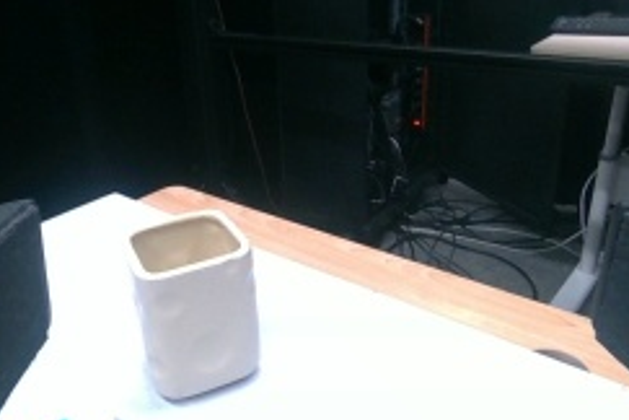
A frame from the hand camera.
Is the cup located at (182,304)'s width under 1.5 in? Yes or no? no
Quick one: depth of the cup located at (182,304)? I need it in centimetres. ~36.6 cm
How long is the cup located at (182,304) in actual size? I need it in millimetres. ~127 mm
